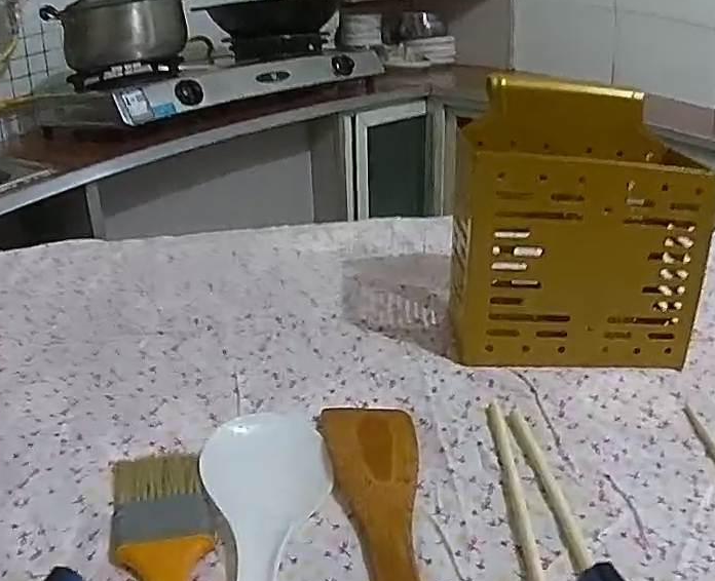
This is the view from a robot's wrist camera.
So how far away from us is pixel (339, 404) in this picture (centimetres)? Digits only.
34.1
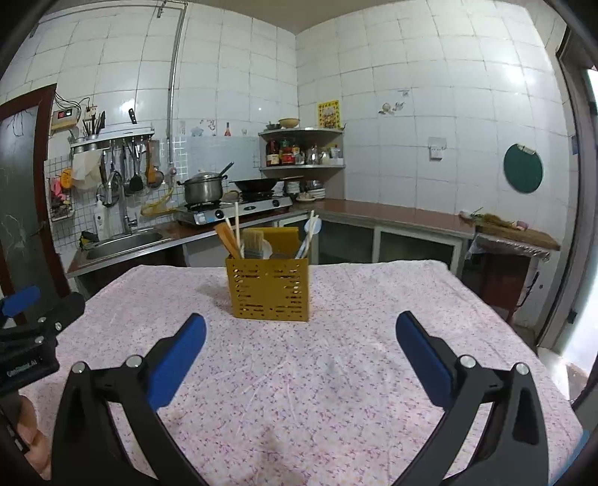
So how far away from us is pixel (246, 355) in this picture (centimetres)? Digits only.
33.9
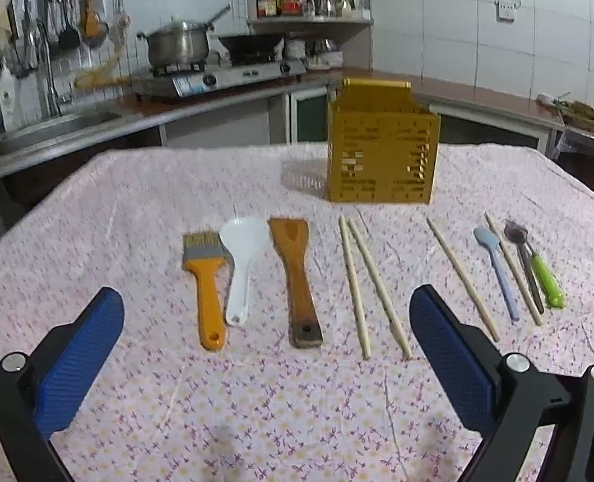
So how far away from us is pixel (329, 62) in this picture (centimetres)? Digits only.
191.3
